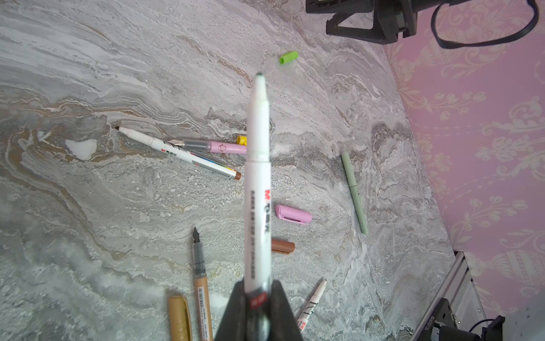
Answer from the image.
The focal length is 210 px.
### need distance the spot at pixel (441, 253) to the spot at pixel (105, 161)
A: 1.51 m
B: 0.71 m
B: 0.71 m

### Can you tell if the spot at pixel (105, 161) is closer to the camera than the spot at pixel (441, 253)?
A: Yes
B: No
A: Yes

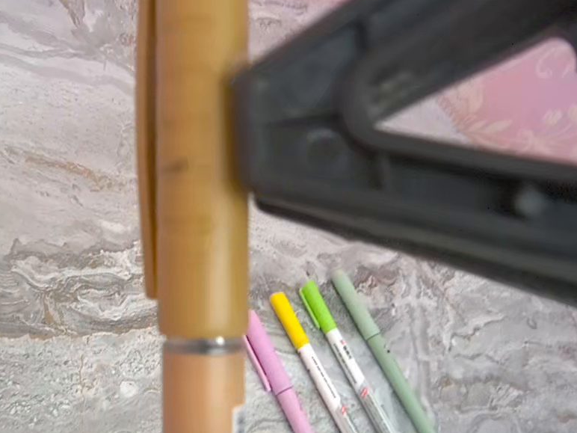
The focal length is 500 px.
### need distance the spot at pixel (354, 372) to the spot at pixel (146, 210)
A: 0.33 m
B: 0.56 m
A: 0.33 m

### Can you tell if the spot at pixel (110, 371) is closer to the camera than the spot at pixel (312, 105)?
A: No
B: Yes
A: No

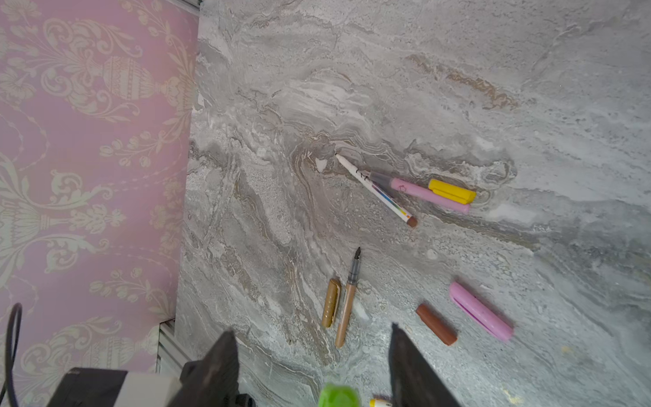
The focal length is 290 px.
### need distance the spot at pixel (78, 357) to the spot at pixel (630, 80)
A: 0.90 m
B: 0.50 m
A: 0.90 m

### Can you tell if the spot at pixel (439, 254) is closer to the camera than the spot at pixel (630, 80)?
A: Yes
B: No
B: No

